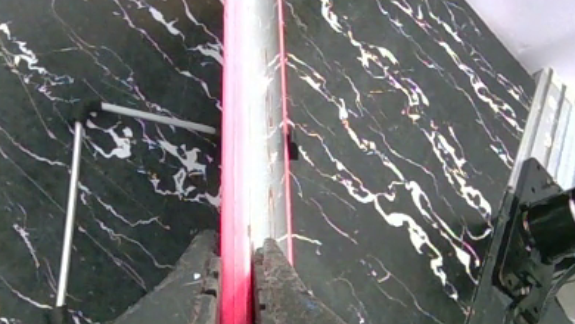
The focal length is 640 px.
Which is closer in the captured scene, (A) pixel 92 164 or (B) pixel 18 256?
(B) pixel 18 256

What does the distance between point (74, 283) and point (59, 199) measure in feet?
0.169

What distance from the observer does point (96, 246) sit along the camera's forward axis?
37.6 cm

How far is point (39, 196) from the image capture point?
366mm

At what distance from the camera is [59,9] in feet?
1.405

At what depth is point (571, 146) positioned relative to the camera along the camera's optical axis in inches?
32.60

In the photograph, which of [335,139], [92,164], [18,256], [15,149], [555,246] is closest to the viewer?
[18,256]

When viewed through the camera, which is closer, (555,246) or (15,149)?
(15,149)

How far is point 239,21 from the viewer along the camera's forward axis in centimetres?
14.7

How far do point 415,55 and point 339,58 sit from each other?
12.2cm

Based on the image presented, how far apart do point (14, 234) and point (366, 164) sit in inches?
12.31

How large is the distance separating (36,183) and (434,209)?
366 millimetres

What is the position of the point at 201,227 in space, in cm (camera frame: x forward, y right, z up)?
(43.0, -5.9, -4.5)

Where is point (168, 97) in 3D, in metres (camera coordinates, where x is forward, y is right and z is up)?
(0.457, -0.086, 0.046)

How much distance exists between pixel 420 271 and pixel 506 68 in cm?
36.7

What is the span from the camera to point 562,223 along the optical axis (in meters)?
0.635

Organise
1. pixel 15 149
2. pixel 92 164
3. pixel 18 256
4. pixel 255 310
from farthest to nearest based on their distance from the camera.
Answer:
pixel 92 164 → pixel 15 149 → pixel 18 256 → pixel 255 310

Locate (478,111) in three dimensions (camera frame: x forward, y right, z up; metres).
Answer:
(0.722, 0.211, 0.056)

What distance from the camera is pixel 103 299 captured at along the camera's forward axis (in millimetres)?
366

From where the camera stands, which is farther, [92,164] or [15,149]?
[92,164]

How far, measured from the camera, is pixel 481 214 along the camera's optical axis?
0.643m

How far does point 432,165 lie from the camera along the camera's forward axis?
0.624 m

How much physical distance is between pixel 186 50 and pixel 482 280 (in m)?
0.343
